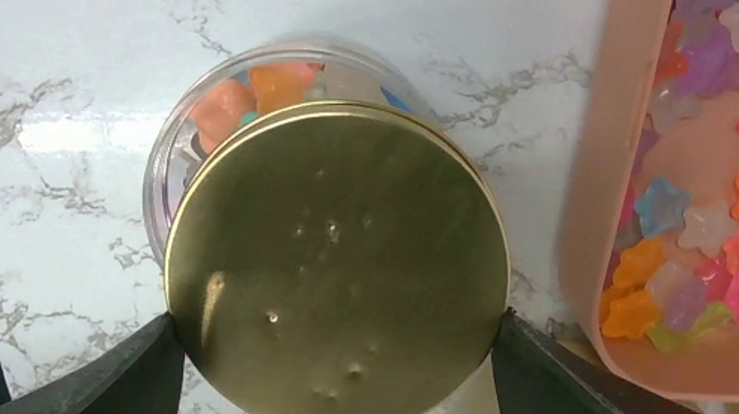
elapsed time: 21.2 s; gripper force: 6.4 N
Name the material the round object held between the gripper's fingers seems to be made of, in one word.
Metal
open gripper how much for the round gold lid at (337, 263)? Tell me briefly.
For the round gold lid at (337, 263), the width is 0.078 m.
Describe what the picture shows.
A gripper holds a round gold lid over a clear container of colorful pieces on a white marbled surface, beside a pink tray of translucent star-shaped pieces.
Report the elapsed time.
The elapsed time is 21.2 s.
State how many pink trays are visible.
One pink tray
